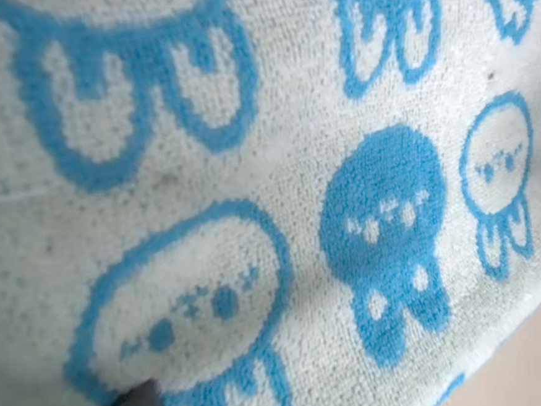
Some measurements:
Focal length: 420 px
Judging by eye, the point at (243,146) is 97 millimeters from the camera.
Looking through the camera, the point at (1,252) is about 81 millimeters away.
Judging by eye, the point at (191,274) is 98 millimeters from the camera.
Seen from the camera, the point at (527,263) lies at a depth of 163 millimeters.
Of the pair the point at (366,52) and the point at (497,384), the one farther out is the point at (497,384).
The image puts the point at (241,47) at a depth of 91 millimeters.
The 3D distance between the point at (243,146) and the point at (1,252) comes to 46 millimeters.
